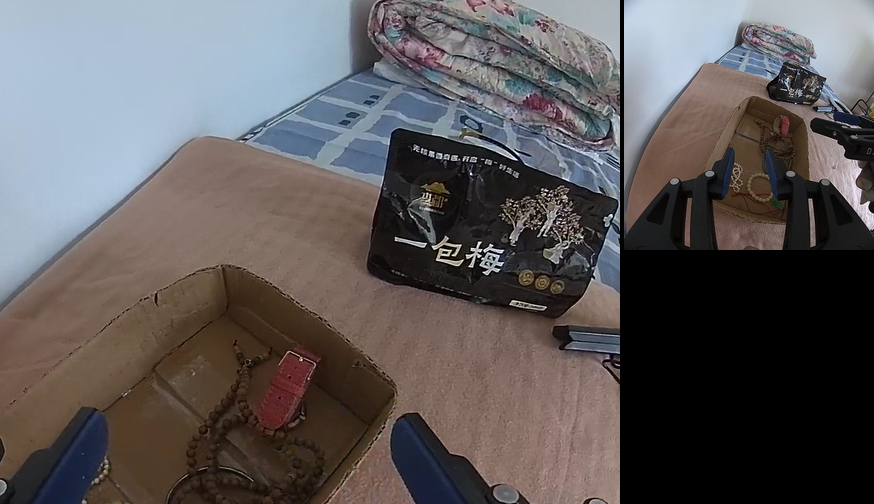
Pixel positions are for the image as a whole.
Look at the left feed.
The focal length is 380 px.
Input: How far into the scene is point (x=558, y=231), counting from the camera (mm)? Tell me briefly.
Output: 307 mm.
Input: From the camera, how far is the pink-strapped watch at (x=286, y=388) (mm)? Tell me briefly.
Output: 211 mm, roughly.
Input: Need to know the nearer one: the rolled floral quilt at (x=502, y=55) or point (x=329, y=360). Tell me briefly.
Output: point (x=329, y=360)
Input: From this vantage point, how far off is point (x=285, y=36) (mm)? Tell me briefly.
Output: Depth: 648 mm.
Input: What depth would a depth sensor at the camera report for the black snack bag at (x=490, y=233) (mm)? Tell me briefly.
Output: 324 mm.
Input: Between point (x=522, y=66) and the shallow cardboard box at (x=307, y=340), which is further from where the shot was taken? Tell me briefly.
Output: That would be point (x=522, y=66).
